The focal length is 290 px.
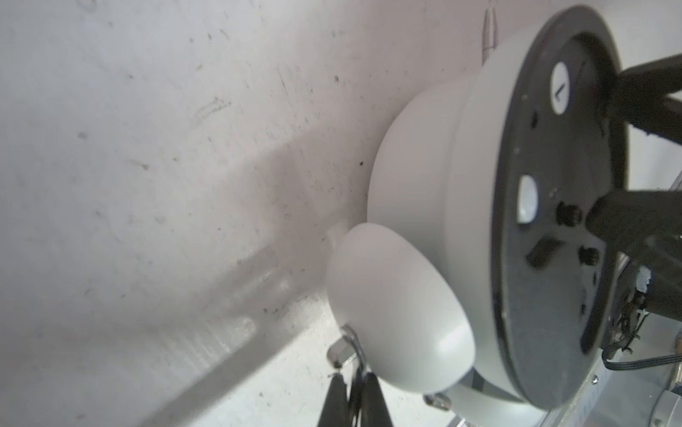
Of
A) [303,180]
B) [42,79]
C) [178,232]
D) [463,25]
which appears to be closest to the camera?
[42,79]

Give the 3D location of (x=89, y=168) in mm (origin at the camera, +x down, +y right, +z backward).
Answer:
(-10, -63, -70)

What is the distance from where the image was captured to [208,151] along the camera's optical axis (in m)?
0.09

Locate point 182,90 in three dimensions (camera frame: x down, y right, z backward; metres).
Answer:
(-0.032, -0.044, -0.078)

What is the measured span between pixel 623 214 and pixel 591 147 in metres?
0.03

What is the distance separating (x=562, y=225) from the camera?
103 mm

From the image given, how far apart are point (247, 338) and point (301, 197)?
0.05 m

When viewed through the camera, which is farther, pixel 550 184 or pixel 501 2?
pixel 501 2

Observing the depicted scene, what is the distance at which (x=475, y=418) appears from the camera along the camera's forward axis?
12.2 cm

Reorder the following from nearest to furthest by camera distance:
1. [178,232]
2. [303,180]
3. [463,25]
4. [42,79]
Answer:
[42,79] < [178,232] < [303,180] < [463,25]

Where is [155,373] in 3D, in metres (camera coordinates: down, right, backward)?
(0.045, -0.057, -0.088)

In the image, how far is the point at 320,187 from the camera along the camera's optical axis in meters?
0.11

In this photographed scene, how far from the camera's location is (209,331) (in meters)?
0.10

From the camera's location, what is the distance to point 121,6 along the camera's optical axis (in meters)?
0.07

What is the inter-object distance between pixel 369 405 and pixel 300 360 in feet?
0.16

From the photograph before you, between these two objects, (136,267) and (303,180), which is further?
(303,180)

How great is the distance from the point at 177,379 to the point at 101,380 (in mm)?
20

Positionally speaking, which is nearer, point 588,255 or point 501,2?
point 588,255

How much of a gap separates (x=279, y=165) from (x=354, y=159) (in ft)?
0.10

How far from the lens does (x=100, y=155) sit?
71mm

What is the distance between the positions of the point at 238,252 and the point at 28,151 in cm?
5.6

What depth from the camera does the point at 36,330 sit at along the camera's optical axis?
0.07 metres

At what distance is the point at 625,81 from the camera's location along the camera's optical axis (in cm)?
11.2
